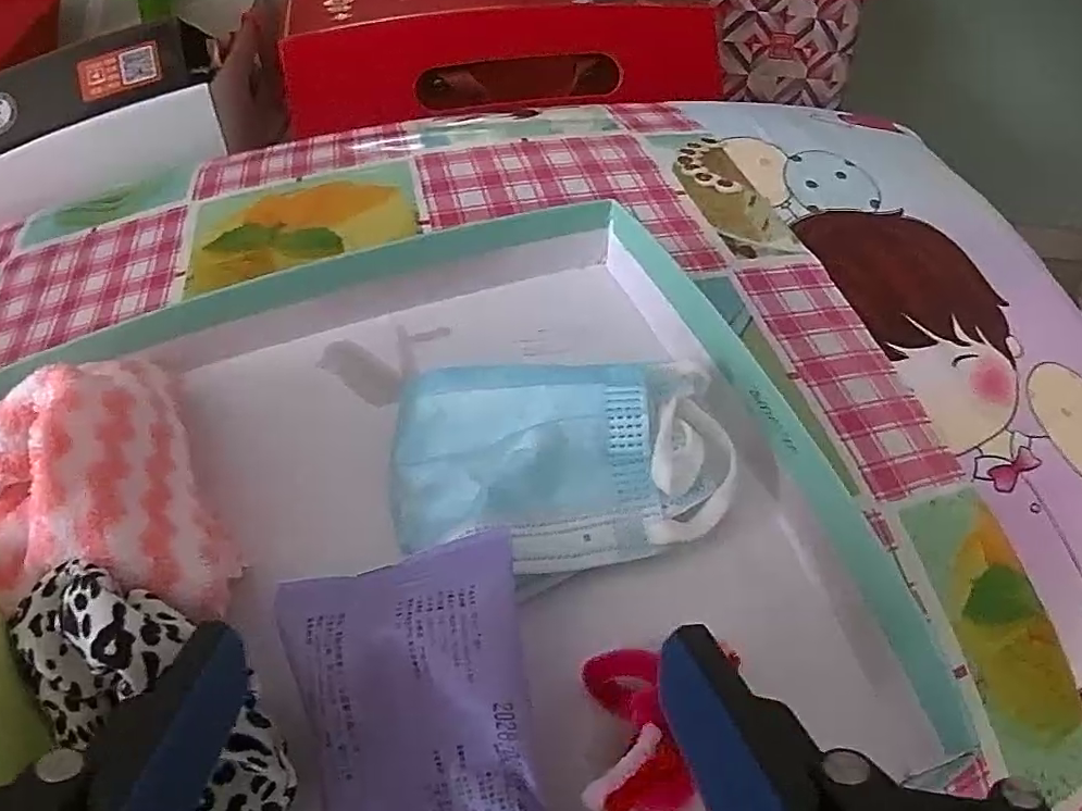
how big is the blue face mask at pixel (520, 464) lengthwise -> Around 10.0 cm long.
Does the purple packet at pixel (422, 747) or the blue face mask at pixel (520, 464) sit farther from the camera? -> That would be the blue face mask.
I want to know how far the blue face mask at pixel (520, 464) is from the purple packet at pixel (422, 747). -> I get 7.7 cm.
